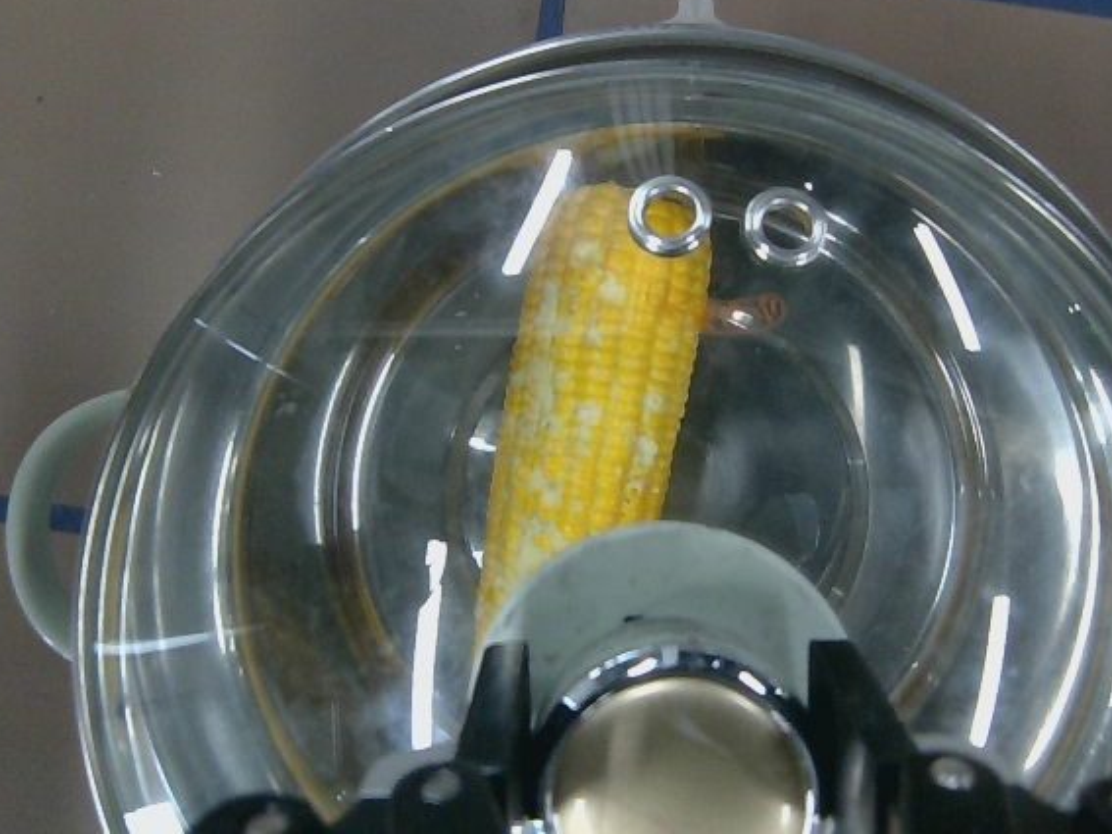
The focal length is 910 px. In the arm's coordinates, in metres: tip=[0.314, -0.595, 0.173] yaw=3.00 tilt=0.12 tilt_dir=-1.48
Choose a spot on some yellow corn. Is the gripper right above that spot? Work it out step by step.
Yellow corn: at (610, 312)
Going straight down, the gripper lands at: (669, 697)
Offset right in the image ≈ -0.010 m
Offset up in the image ≈ 0.073 m
Image right, in the arm's axes = (cos(yaw), sin(yaw)) = (cos(3.00), sin(3.00)) = (-0.990, 0.141)
Image up, in the arm's axes = (-sin(yaw), cos(yaw)) = (-0.141, -0.990)
Move = offset right · image right + offset up · image up = -0.010 · (-0.990, 0.141) + 0.073 · (-0.141, -0.990) = (0.000, -0.074) m
Goal = tip + move = (0.314, -0.595) + (0.000, -0.074) = (0.314, -0.669) m
Distance to move = √(0.000² + (-0.074)²) = 0.074 m
Lined up (within 0.02 m)? 0.074 ≥ 0.02, so no
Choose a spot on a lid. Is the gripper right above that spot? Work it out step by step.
Lid: at (920, 371)
Going straight down, the gripper lands at: (669, 697)
Offset right in the image ≈ 0.075 m
Offset up in the image ≈ 0.057 m
Image right, in the arm's axes = (cos(yaw), sin(yaw)) = (cos(3.00), sin(3.00)) = (-0.990, 0.141)
Image up, in the arm's axes = (-sin(yaw), cos(yaw)) = (-0.141, -0.990)
Move = offset right · image right + offset up · image up = 0.075 · (-0.990, 0.141) + 0.057 · (-0.141, -0.990) = (-0.082, -0.046) m
Goal = tip + move = (0.314, -0.595) + (-0.082, -0.046) = (0.232, -0.641) m
Distance to move = √((-0.082)² + (-0.046)²) = 0.094 m
Lined up (within 0.02 m)? 0.094 ≥ 0.02, so no
